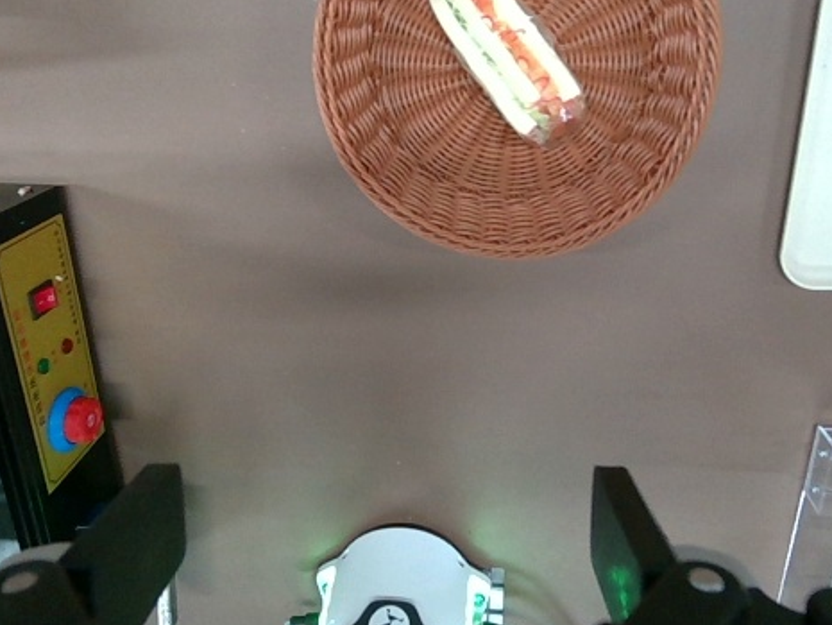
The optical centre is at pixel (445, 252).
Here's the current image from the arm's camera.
From the gripper's fingertips, what is the position of the sandwich, in millimetres? Axes: x right, y down, z forward. (53, -186, 292)
